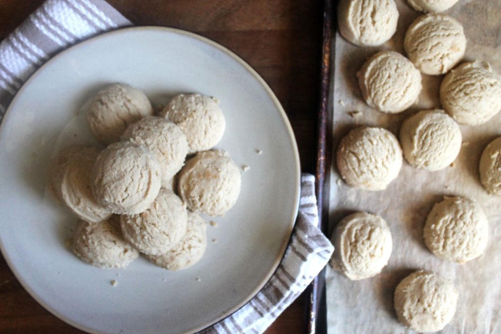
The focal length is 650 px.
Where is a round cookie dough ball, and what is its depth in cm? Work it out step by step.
Position in the image: (82, 187)
Endpoints: (77, 152), (88, 221)
Size in the image = √((88 − 77)² + (221 − 152)²) = 70 px
True size ≈ 5.0 cm
Distance from the camera = focal length × true size / size in the image = 650 × 5.0 / 70 = 46.4 cm
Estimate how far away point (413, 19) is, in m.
0.519
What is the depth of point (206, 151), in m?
0.488
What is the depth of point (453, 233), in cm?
49.8
